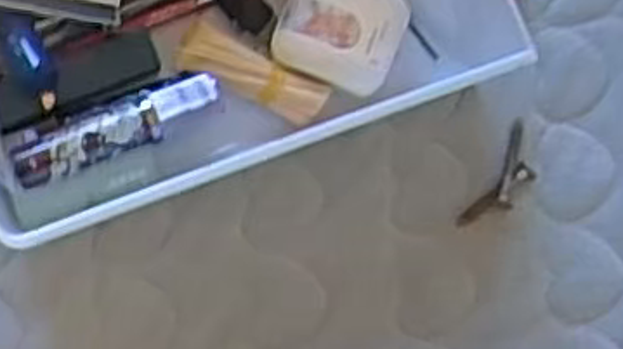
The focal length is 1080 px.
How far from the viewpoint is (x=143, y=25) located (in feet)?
1.494

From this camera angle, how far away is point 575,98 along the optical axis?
1.672 ft

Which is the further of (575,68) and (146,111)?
(575,68)

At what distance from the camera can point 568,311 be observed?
1.638 feet

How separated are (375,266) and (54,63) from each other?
0.538 ft

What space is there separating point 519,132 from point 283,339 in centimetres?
13.9

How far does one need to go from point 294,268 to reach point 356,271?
2.7 centimetres

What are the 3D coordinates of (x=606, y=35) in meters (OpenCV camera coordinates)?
(0.131, -0.063, 0.513)

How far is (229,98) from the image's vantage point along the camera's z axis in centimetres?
46.1

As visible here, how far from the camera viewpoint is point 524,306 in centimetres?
49.7

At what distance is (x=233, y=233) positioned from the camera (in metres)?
0.468

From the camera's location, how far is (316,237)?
0.478 meters

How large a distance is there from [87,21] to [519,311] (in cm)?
22.5

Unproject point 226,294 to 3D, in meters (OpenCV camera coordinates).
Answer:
(-0.037, 0.051, 0.466)

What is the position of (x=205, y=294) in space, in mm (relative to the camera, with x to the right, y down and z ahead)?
(-45, 51, 464)

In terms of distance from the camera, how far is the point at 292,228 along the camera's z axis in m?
0.476

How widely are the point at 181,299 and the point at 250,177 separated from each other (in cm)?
6.0

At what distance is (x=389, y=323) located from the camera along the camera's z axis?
1.581ft

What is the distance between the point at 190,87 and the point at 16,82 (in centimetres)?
7.3

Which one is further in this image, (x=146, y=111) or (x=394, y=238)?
(x=394, y=238)
